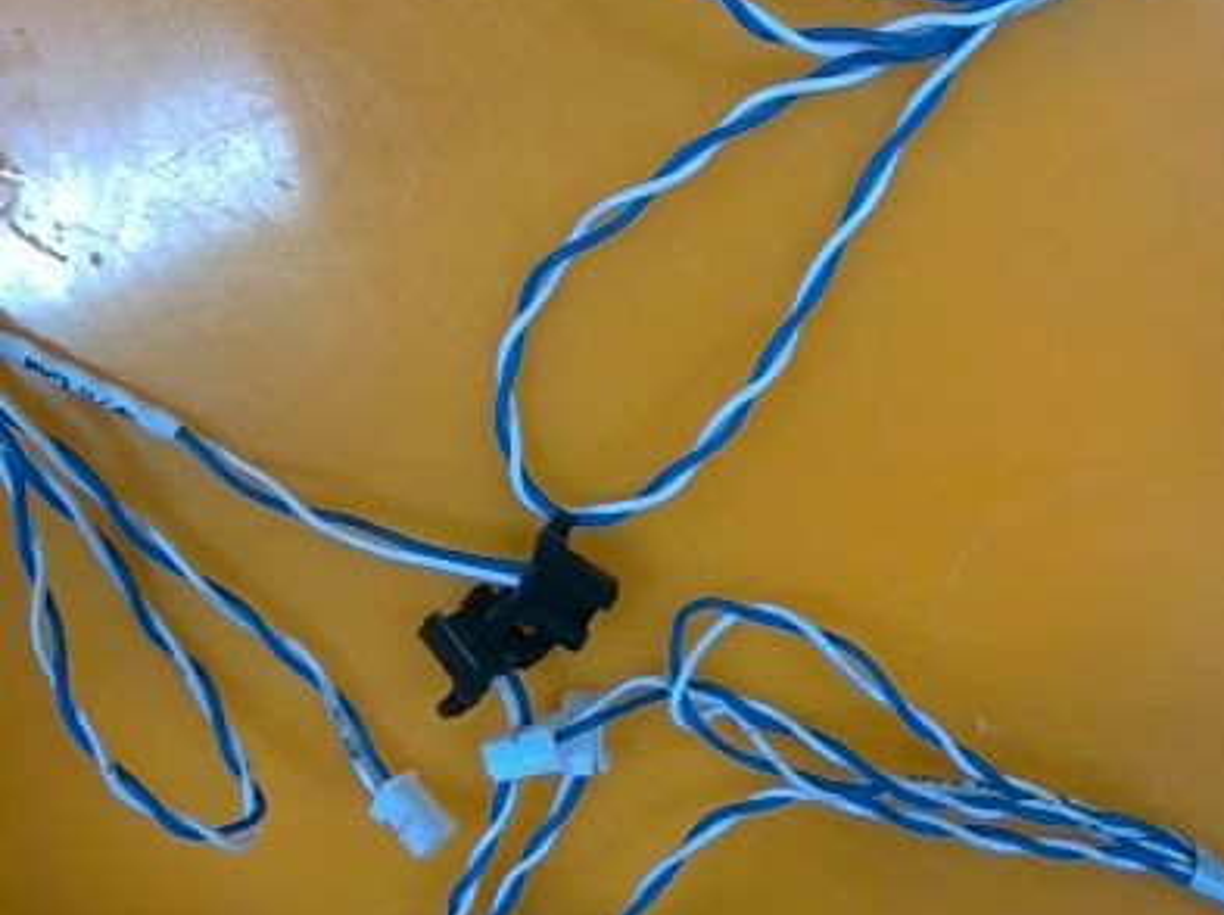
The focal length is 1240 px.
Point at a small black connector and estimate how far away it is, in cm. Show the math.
Location: (515, 620)
Endpoints: (447, 676), (593, 565)
Apparent size = √((593 − 447)² + (676 − 565)²) = 183 px
Physical size ≈ 1.9 cm
Distance from the camera = focal length × physical size / apparent size = 1240 × 1.9 / 183 = 12.9 cm
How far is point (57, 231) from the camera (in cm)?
12.5
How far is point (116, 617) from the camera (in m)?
0.136
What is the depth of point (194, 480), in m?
0.131
